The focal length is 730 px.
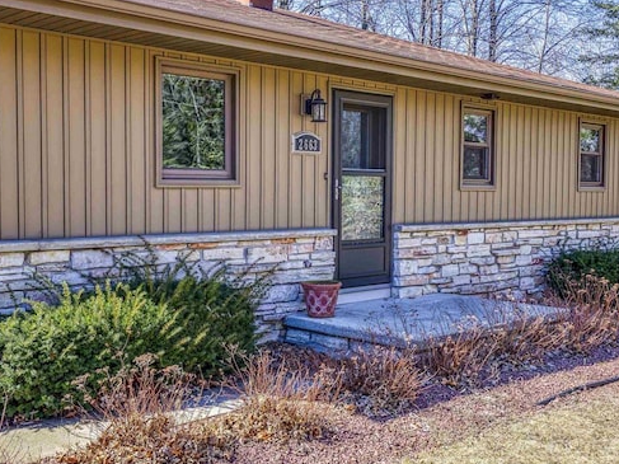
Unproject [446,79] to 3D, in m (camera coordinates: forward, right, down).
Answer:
(7.39, 1.39, -1.54)

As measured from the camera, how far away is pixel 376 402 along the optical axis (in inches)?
187

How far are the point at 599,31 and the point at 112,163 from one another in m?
14.4

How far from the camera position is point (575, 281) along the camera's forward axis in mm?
8972

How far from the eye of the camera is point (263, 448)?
13.2 feet

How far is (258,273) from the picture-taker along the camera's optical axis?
6512 millimetres

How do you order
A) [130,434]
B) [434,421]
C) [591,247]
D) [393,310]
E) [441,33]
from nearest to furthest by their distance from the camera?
1. [130,434]
2. [434,421]
3. [393,310]
4. [591,247]
5. [441,33]

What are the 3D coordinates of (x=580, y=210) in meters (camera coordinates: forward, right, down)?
(10.23, 3.78, -0.30)

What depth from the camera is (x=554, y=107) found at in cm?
961

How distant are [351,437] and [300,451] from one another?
378mm

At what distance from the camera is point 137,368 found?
14.7 ft

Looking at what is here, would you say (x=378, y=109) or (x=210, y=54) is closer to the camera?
(x=210, y=54)

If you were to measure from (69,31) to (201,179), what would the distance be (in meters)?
1.62

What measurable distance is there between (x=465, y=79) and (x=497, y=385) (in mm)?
3486

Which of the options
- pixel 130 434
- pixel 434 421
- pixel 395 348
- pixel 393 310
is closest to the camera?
pixel 130 434

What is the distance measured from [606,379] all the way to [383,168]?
309 cm

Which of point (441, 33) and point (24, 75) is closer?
point (24, 75)

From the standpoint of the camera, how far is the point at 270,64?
6556mm

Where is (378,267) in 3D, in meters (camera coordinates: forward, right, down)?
(7.76, 0.73, 0.38)

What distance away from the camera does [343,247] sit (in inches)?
291

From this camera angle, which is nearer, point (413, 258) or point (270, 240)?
point (270, 240)

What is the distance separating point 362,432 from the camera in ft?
14.1

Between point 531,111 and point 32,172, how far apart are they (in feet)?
21.1
